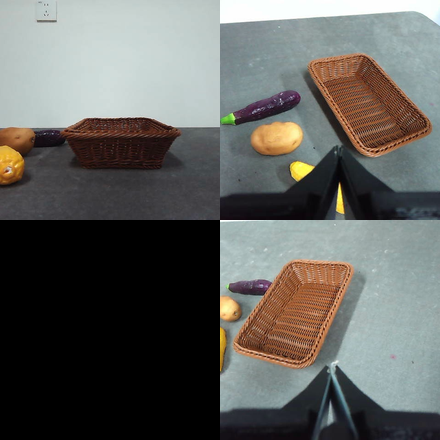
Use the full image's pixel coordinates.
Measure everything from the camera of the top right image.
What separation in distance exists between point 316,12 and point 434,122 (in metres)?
0.580

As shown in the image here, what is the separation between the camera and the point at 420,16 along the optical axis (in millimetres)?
1023

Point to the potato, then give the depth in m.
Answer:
(277, 138), 0.375 m

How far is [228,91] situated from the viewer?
50.0cm

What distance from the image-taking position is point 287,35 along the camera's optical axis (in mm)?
697

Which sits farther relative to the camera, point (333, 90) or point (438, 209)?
point (333, 90)

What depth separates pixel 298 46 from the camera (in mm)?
667

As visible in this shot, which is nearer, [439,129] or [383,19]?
[439,129]

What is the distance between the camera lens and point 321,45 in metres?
0.697

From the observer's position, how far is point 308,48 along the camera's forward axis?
2.200 ft

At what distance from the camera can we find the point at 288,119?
475mm

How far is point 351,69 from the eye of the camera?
0.599 m

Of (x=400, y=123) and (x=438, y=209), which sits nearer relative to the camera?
(x=438, y=209)

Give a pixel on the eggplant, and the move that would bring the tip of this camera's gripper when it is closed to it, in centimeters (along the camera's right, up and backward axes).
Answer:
(263, 106), offset (-14.5, 3.4, -31.4)

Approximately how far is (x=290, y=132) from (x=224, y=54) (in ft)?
1.140

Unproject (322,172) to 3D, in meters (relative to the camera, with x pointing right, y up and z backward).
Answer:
(-0.003, -0.028, -0.094)

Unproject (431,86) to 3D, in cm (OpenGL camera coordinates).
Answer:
(32.3, 7.4, -65.0)

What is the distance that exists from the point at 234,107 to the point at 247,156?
130 mm

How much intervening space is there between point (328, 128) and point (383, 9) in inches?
29.03

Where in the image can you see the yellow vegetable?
(302,172)
